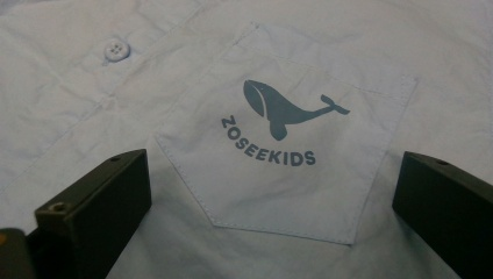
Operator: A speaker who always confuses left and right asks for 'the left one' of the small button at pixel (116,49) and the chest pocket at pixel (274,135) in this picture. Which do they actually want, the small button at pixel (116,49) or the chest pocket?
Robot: The chest pocket.
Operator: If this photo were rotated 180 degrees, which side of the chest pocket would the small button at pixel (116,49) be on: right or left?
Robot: Right.
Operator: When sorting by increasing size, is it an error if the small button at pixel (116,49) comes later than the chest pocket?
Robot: Yes.
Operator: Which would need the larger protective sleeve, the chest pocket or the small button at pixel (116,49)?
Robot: The chest pocket.
